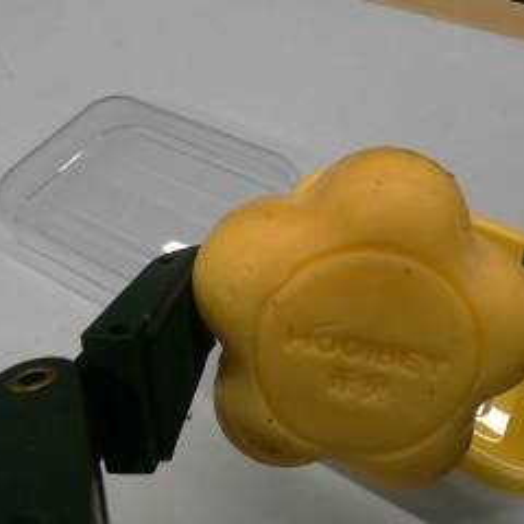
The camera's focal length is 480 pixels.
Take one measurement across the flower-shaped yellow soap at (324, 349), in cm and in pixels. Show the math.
Physical size ≈ 5.5 cm
Edge pixels: (217, 400), (515, 260)
Apparent size = √((515 − 217)² + (400 − 260)²) = 329 px
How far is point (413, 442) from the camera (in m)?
0.075
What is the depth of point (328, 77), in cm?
29.8
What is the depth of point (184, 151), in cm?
26.1
